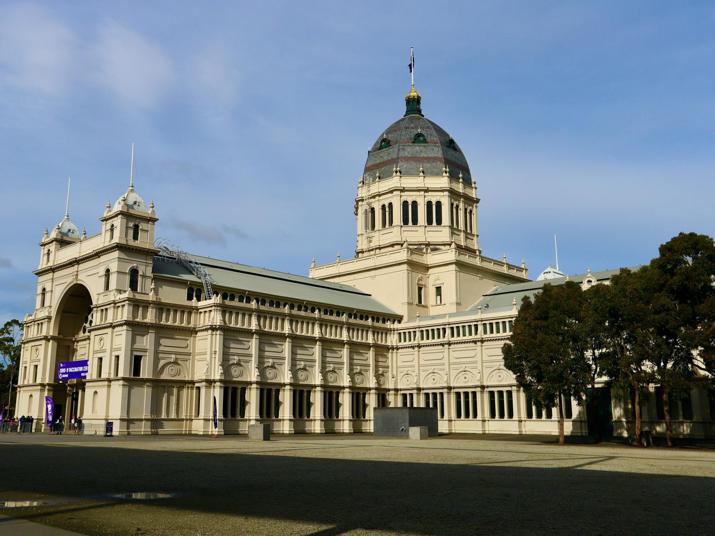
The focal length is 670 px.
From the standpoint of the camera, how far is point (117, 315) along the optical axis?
69671 millimetres

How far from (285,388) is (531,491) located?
5911cm

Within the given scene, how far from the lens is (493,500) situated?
1742 centimetres

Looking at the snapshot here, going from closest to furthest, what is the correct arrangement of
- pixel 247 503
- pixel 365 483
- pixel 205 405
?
1. pixel 247 503
2. pixel 365 483
3. pixel 205 405

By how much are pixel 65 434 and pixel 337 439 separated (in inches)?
1133

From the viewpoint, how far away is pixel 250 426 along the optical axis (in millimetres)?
55863

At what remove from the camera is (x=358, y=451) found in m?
38.0

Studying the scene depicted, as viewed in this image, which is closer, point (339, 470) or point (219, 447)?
point (339, 470)

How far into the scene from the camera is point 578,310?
5425 centimetres

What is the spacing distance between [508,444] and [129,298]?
40.1 metres

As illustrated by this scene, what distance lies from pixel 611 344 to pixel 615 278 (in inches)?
214

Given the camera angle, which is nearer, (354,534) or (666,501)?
(354,534)

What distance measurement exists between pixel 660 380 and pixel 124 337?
160ft

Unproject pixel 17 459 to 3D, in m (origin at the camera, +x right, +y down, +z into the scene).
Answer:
(-15.50, 8.74, 30.28)

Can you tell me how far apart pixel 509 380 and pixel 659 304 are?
1224 inches

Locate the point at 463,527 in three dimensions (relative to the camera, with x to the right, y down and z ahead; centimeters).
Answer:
(211, 520, 1350)

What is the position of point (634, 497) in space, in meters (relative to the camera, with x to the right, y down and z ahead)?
(7.42, 6.16, 18.21)

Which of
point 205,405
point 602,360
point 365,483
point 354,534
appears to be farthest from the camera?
point 205,405

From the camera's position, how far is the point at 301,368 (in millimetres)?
78676

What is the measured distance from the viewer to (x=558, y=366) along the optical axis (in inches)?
2082

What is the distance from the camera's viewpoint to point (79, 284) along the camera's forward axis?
78.0 meters

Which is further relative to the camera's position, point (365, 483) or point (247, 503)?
point (365, 483)

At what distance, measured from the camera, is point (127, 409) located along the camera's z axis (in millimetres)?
66346
